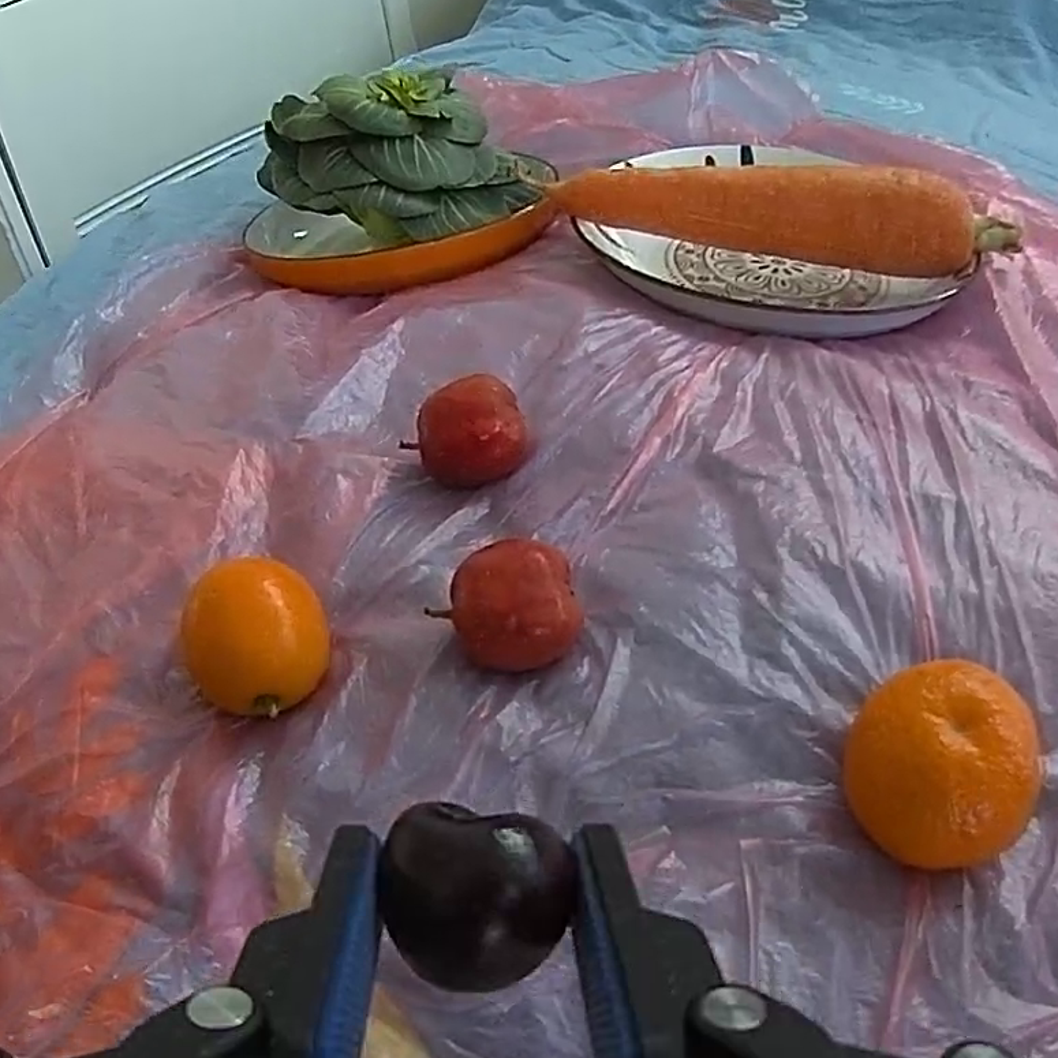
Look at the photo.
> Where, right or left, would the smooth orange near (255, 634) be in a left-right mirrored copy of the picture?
right
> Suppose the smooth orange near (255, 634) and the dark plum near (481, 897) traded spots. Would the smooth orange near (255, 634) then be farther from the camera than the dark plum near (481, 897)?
no
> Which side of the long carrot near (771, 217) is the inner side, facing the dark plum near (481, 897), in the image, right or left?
left
